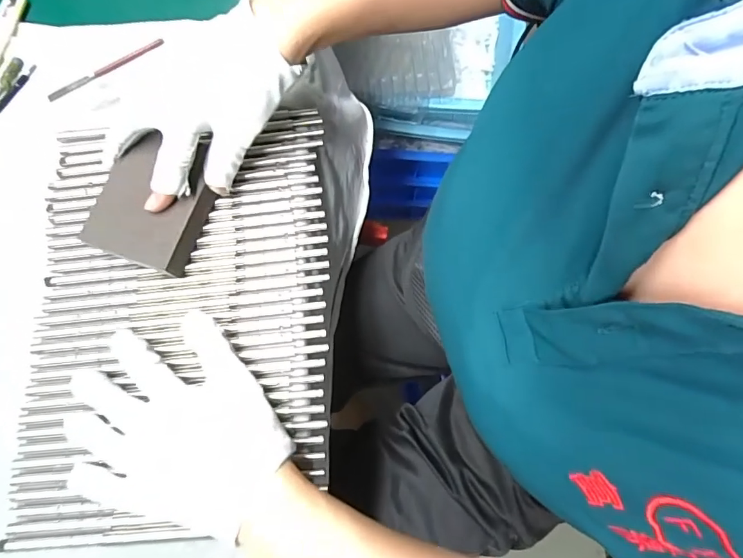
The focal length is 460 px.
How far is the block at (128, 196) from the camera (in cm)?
33.3
